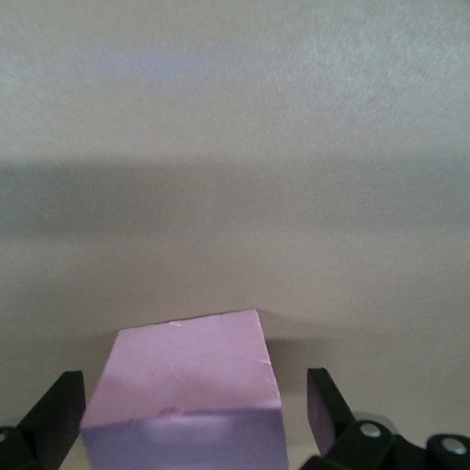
What is the fingertip distance to the deep pink block? No need to be exact. -> 2 in
